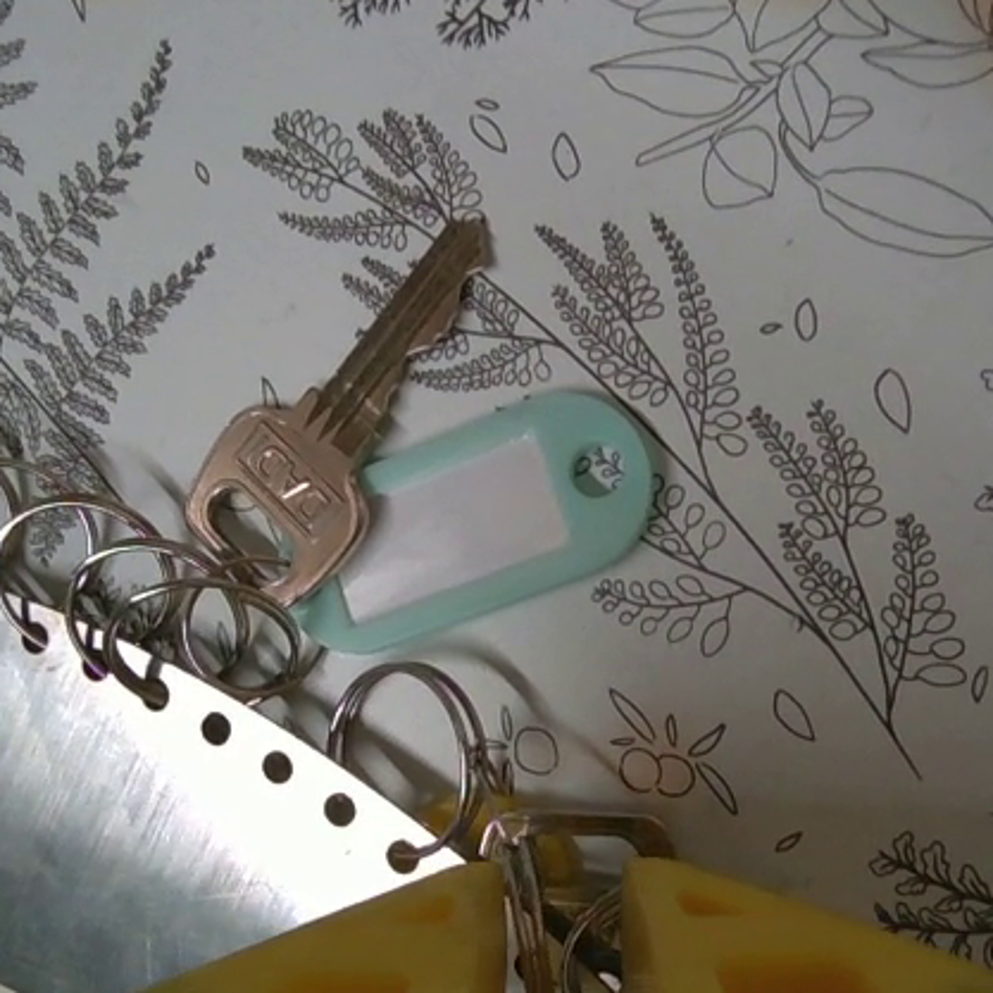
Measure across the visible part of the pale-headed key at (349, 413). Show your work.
Physical span ≈ 5.1 cm
Endpoints: (234, 558), (485, 244)
Span in the image = √((485 - 234)² + (558 - 244)²) = 402 px
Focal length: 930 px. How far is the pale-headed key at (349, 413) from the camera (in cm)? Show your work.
Distance = focal length × physical span / span in the image = 930 × 5.1 / 402 = 11.8 cm
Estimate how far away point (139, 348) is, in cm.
12.5
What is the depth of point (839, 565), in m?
0.104
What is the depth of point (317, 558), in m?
0.117
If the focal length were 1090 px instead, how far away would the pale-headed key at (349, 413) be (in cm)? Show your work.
Distance = focal length × physical span / span in the image = 1090 × 5.1 / 402 = 13.8 cm
